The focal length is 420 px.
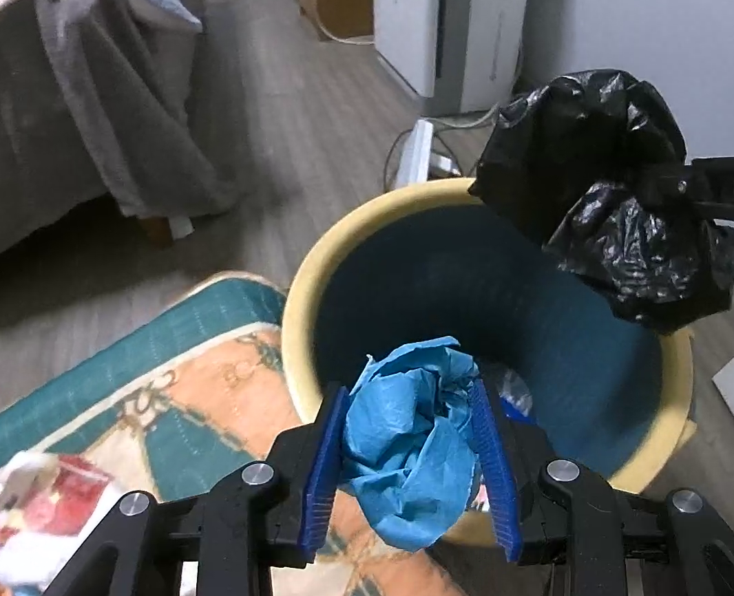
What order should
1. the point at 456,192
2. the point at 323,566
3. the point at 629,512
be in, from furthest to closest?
1. the point at 456,192
2. the point at 323,566
3. the point at 629,512

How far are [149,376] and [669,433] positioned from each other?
12.52 inches

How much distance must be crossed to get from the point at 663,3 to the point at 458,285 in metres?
0.611

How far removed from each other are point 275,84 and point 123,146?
0.675m

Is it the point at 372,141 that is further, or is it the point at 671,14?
the point at 372,141

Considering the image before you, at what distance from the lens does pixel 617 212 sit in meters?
0.166

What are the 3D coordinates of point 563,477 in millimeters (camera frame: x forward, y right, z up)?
(71, 37, -35)

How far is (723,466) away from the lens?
1.231ft

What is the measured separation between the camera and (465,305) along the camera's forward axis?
400 millimetres

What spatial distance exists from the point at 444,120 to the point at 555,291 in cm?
65.8

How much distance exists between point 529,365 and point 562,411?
2.51 inches

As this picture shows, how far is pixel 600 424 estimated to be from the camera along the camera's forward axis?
293mm

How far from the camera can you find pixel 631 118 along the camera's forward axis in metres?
0.146

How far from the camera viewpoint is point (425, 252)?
0.336 meters

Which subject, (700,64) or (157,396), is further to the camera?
(700,64)

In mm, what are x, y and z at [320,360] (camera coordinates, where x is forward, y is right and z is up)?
(249, -28, -37)

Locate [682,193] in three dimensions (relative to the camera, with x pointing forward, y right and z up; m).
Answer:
(0.125, 0.119, 0.040)

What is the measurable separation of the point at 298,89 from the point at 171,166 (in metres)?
0.570

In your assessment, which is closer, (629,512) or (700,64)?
(629,512)

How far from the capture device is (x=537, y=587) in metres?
0.341

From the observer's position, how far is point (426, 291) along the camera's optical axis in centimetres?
37.0

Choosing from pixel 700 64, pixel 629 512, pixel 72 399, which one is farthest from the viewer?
pixel 700 64

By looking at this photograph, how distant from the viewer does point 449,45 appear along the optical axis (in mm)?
748
